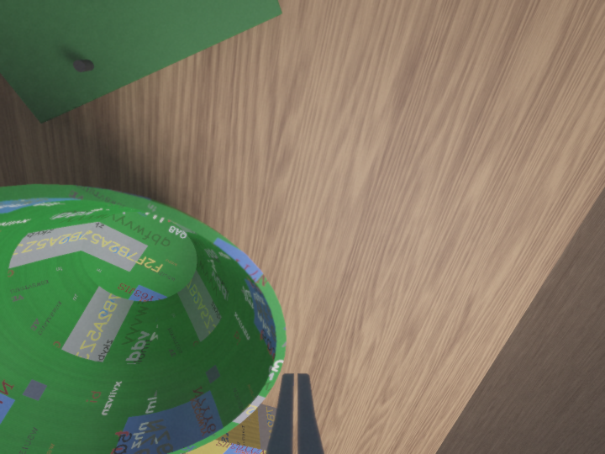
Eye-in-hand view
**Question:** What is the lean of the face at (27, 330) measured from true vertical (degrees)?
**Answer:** 29

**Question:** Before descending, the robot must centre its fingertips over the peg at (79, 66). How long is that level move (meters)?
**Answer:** 0.103

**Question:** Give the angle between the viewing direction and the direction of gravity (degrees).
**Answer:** 30

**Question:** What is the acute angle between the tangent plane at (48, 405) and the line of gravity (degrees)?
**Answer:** 27

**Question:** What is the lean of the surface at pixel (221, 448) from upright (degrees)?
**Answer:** 90

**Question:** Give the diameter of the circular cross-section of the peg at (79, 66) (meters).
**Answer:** 0.004

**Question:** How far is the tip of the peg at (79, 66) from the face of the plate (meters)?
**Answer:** 0.009

